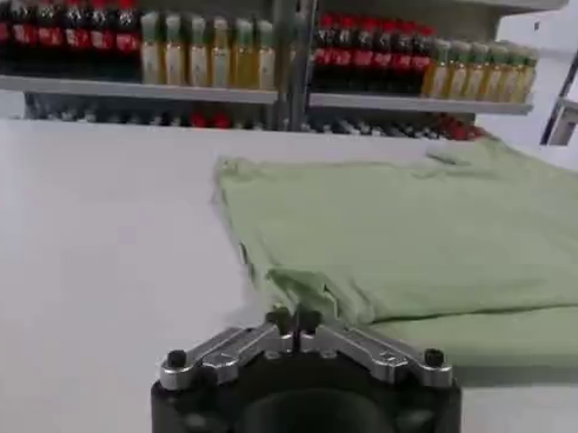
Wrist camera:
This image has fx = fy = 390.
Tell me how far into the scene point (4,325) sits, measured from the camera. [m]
0.220 m

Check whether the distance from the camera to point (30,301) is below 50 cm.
Yep

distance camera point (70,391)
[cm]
18.9 cm

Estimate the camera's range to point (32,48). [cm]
110.0 cm

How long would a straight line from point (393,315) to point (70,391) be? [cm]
18.4 cm

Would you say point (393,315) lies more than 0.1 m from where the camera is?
Yep

